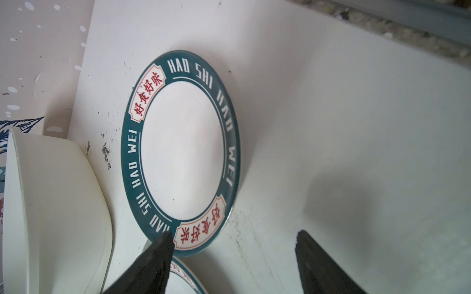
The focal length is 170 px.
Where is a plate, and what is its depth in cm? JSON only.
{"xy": [180, 144], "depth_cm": 17.8}
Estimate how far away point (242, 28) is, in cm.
13.5
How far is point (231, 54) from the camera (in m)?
0.141
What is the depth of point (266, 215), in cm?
12.3
